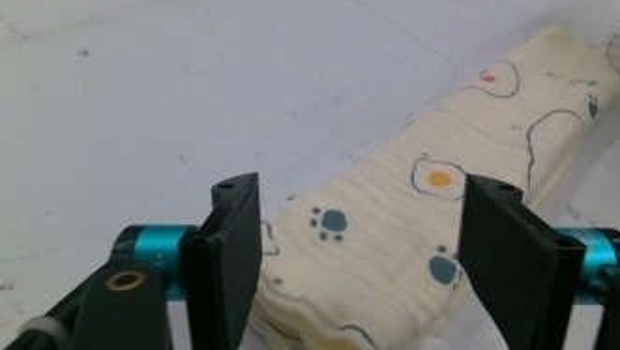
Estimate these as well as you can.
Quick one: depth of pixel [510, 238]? The camera is 0.080 meters from pixel [510, 238].
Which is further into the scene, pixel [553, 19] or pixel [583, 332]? I'd go with pixel [553, 19].
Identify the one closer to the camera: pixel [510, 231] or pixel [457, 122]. It looks like pixel [510, 231] is nearer.
